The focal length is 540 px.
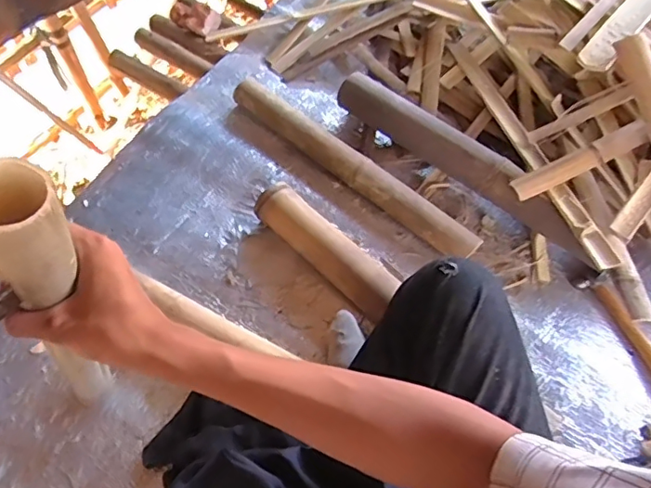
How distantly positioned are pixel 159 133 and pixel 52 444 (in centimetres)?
54.7

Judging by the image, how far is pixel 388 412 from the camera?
407mm

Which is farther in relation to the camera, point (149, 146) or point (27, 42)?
point (27, 42)

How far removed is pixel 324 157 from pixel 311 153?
0.03m

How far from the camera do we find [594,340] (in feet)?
2.65

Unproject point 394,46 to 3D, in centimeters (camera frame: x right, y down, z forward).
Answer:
(13.6, -39.5, 109.7)

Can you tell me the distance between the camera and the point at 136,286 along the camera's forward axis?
42.1cm

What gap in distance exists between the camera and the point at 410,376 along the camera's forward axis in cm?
61.4

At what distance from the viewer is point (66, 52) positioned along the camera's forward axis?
137.7 centimetres

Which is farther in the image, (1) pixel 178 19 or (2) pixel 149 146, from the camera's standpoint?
(1) pixel 178 19

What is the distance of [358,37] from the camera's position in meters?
1.14

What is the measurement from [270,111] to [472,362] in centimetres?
58.2

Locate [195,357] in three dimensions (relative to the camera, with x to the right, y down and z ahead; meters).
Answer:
(-0.098, 0.086, 0.400)

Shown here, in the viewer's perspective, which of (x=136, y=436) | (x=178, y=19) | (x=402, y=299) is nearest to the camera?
(x=402, y=299)

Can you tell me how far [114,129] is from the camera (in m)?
1.60

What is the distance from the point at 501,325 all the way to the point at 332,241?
11.18 inches

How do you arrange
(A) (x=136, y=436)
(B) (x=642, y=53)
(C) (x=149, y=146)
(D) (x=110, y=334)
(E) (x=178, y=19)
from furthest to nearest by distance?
(E) (x=178, y=19) > (C) (x=149, y=146) > (B) (x=642, y=53) > (A) (x=136, y=436) > (D) (x=110, y=334)

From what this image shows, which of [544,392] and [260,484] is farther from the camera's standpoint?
[544,392]

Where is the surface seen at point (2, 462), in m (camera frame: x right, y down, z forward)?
(-0.432, 0.292, 0.694)

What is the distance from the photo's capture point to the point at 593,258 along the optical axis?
78.6cm

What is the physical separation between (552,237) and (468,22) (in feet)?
1.43

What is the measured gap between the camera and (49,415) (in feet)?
2.36

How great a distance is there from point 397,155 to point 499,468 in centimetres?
67.4
